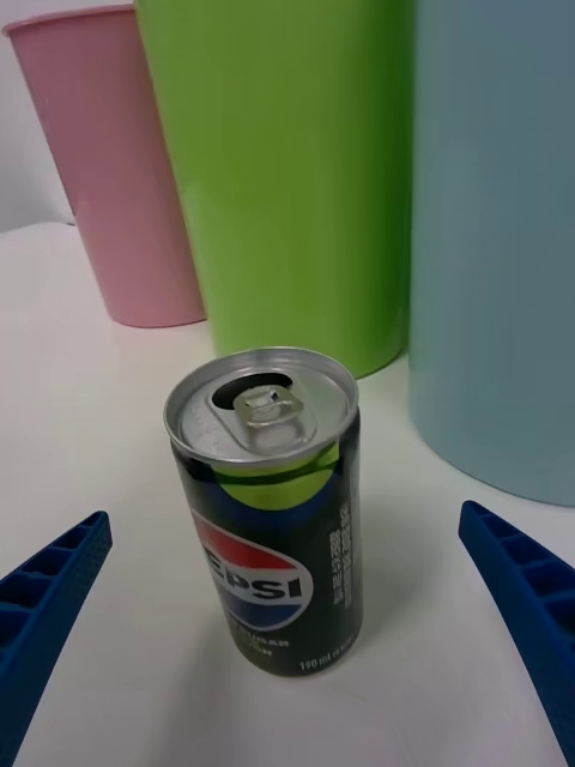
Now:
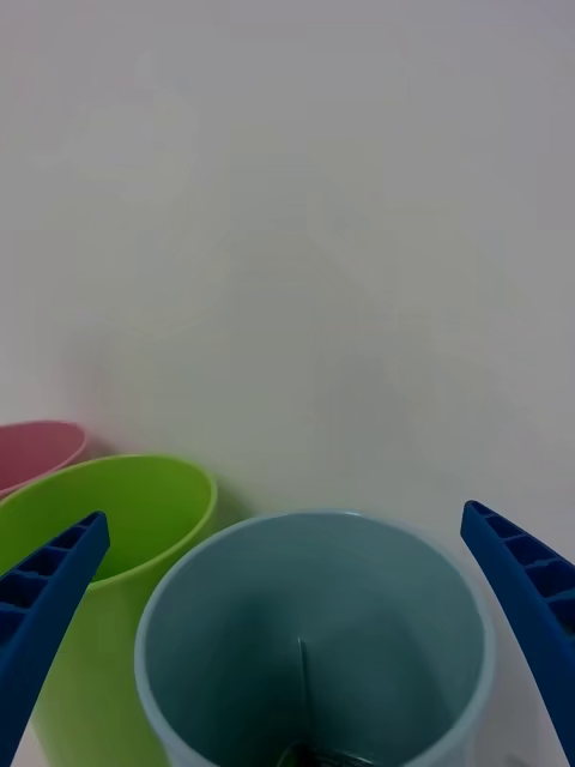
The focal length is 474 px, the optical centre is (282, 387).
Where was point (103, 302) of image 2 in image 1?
out of view
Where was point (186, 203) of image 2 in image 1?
out of view
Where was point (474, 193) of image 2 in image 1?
out of view
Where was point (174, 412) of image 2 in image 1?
out of view
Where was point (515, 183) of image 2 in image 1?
out of view
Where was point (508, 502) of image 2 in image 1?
out of view
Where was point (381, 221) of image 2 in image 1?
out of view
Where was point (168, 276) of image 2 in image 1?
out of view
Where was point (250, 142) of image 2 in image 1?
out of view
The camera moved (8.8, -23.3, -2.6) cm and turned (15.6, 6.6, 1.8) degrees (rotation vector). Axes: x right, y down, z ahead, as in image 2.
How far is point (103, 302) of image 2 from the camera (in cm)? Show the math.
Match in image 1: out of view, so can't triangulate
Estimated depth ≈ 40.7 cm
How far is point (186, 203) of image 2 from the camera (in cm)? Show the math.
Match in image 1: out of view, so can't triangulate
Estimated depth ≈ 32.0 cm
